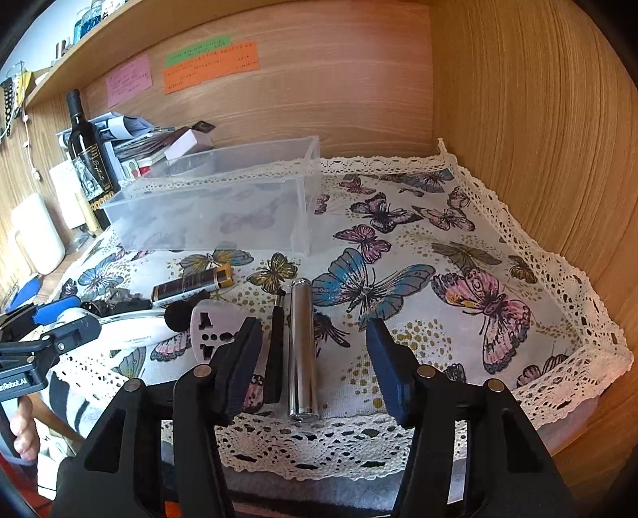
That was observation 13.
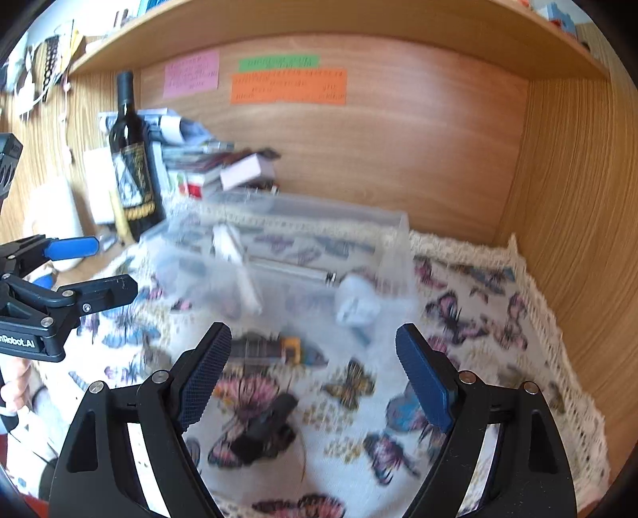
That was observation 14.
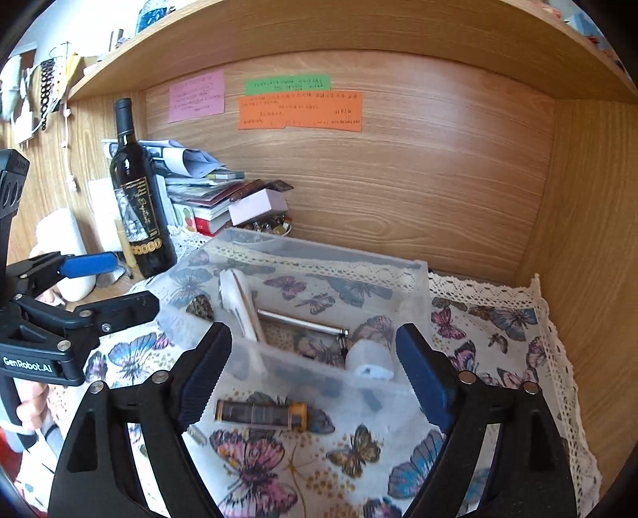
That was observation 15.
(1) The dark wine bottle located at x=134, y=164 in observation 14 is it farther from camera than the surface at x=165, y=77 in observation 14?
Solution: no
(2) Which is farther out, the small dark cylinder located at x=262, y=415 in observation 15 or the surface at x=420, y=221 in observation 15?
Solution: the surface at x=420, y=221 in observation 15
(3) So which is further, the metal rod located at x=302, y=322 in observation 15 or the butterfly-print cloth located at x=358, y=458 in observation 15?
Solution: the metal rod
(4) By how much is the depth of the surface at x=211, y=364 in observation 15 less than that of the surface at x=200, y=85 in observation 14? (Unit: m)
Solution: 0.263 metres
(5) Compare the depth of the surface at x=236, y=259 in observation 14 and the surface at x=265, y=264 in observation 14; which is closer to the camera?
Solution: the surface at x=236, y=259 in observation 14
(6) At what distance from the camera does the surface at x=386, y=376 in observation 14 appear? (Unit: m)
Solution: 0.185 metres
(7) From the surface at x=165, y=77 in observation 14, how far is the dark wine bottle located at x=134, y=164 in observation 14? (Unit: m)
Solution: 0.264 metres
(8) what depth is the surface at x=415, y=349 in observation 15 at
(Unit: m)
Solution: 0.089 metres
